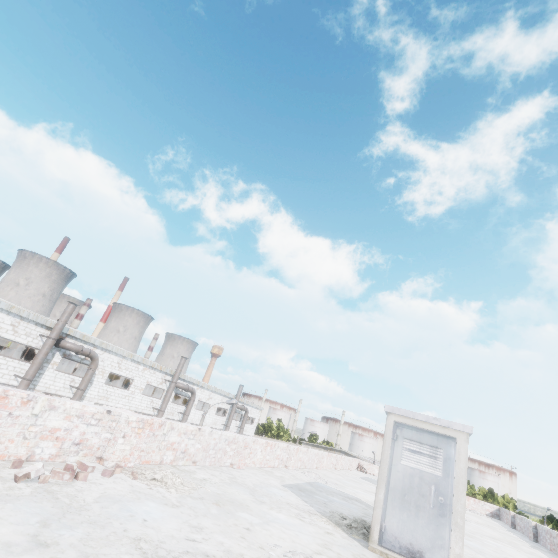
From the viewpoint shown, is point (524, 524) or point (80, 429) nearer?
point (80, 429)

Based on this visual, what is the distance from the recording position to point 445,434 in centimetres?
575

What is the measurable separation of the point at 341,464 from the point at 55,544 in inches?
867

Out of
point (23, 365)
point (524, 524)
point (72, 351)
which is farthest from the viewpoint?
point (72, 351)

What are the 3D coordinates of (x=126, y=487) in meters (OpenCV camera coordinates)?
(-2.17, 2.98, 4.59)

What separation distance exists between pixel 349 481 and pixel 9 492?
1555cm

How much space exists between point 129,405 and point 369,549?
29287 mm

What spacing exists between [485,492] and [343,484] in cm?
9281

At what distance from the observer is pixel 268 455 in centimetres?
1108

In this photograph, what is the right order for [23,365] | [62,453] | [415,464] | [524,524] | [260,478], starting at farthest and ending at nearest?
1. [23,365]
2. [524,524]
3. [260,478]
4. [415,464]
5. [62,453]

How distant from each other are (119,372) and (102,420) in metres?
26.1

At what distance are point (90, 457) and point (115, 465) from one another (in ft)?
1.34

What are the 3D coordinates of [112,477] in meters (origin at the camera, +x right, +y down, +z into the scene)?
(-2.49, 2.98, 4.82)

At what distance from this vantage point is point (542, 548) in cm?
1379

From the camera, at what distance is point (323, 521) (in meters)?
6.27

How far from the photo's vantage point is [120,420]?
554 centimetres

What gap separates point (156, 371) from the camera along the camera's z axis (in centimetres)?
3190

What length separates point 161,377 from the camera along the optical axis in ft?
107

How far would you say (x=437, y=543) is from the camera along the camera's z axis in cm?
511

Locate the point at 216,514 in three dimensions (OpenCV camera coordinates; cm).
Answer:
(-91, 344, 469)

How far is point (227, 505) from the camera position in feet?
17.4

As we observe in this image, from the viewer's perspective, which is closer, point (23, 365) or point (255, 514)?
point (255, 514)

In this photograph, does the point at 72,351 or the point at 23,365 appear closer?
the point at 23,365
